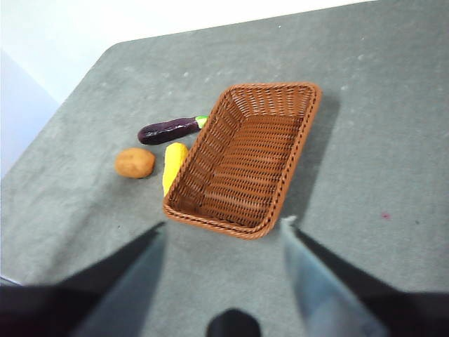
Q: How far left/right must the TCP travel to sit in line with the woven basket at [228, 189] in cm? Tell me briefly.
A: Best guess: 0.2 cm to the left.
Q: Still short of the woven basket after the jaws advance 20 cm straight ahead? Yes or no?
A: yes
